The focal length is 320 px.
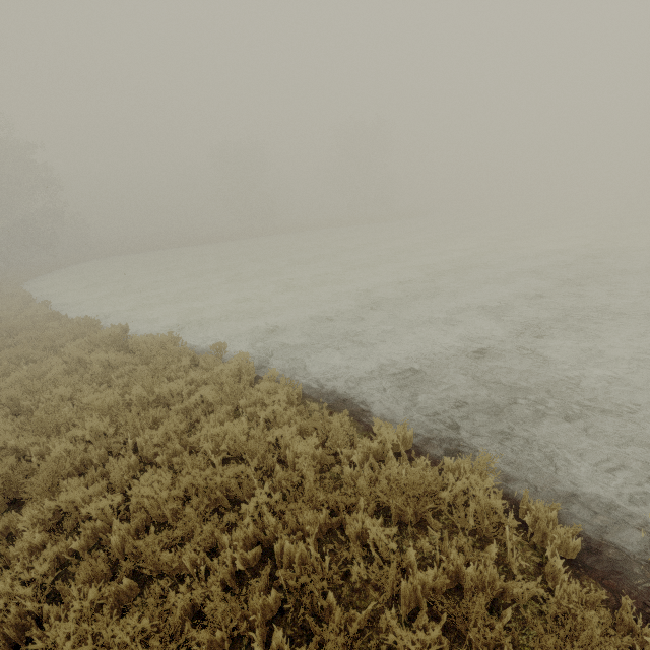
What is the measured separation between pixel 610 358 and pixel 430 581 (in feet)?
22.2

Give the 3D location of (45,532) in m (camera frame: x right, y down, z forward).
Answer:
(-3.67, 2.72, 4.26)

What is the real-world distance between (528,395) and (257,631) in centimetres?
563

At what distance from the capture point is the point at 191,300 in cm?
1694

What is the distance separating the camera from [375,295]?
44.3ft

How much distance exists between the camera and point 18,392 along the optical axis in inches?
285

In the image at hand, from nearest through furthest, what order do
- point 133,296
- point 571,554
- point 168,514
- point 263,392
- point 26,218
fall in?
1. point 571,554
2. point 168,514
3. point 263,392
4. point 133,296
5. point 26,218

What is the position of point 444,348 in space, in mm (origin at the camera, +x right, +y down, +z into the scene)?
(3001, 600, 8172)

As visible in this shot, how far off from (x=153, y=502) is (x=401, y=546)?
9.99ft

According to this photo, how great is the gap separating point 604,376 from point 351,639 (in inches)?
263

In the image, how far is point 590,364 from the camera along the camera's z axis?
6859 millimetres

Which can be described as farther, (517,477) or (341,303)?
(341,303)

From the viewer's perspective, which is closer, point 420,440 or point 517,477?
point 517,477

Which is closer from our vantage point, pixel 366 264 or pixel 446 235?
pixel 366 264

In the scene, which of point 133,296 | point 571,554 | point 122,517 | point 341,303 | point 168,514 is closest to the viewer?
point 571,554

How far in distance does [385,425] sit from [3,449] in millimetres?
6618

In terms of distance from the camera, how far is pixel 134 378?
24.5ft

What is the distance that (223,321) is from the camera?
12.6 metres

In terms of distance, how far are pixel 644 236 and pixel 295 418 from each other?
24.8m

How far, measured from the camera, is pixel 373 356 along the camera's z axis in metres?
8.18

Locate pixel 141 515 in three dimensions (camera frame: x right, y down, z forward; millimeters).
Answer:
(-2227, 2313, 3947)

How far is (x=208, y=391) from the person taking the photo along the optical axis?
6.41 meters

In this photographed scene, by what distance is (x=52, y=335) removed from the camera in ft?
36.9
